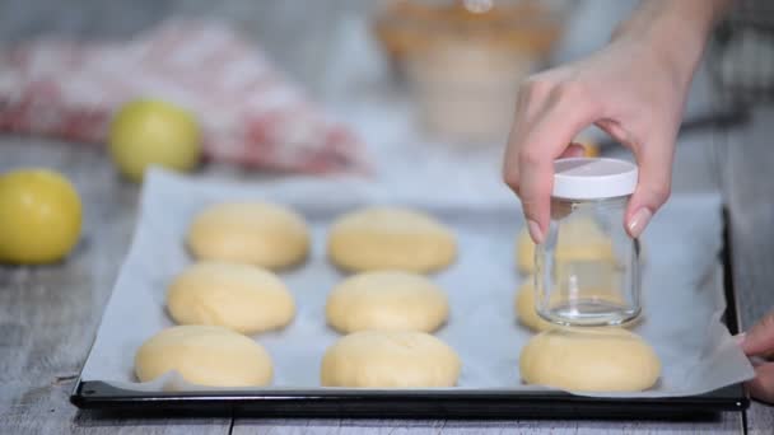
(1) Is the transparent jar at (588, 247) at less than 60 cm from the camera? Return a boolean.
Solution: false
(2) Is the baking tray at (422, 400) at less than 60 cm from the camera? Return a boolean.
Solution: false
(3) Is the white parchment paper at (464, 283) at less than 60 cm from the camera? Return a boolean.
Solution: false
